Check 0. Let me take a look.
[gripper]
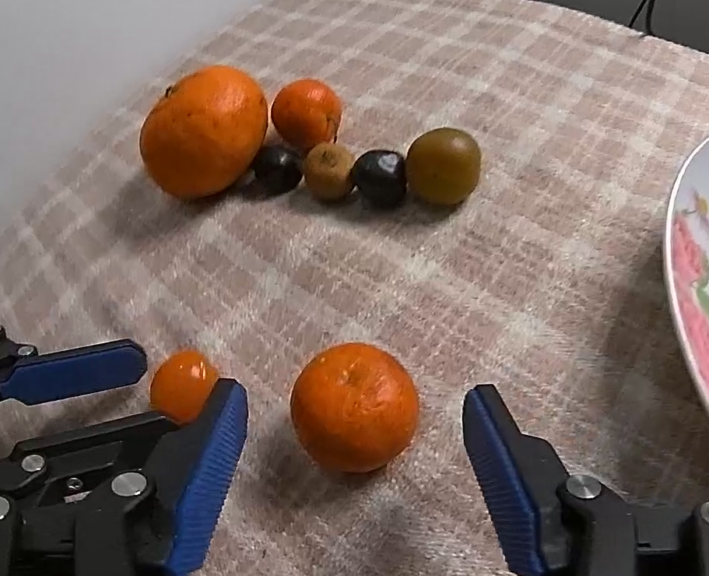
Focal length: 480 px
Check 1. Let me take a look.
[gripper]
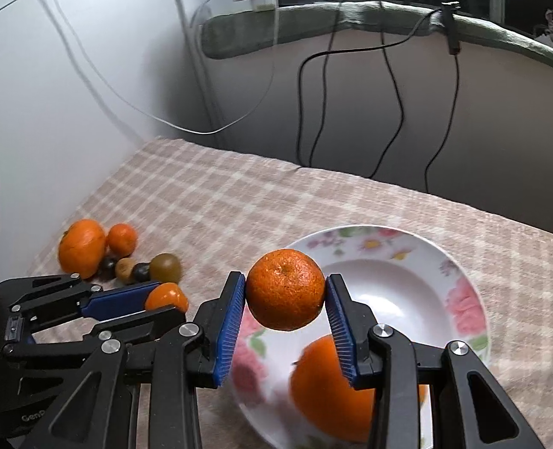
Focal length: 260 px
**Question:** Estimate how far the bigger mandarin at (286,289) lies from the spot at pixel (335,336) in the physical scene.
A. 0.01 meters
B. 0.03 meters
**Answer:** B

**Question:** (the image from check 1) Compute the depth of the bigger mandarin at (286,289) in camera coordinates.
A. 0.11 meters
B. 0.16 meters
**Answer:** A

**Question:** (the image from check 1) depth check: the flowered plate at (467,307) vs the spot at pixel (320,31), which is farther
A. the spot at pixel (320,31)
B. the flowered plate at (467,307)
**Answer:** A

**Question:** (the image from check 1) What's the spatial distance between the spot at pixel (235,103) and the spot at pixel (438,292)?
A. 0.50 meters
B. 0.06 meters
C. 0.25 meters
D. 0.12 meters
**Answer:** A

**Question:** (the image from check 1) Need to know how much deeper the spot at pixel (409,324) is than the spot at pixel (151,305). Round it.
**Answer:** 0.03 meters

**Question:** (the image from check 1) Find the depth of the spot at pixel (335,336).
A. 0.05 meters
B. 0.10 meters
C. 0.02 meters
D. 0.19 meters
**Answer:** B

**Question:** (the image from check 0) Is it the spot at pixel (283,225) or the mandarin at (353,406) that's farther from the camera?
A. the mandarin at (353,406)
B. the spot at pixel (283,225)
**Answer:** B

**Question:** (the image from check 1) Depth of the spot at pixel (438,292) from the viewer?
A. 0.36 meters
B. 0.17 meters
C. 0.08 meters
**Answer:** B

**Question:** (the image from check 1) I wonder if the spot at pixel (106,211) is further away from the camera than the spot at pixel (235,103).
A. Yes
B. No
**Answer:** B

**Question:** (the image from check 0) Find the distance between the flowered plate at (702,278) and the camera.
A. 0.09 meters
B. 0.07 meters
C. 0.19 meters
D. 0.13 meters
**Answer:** D

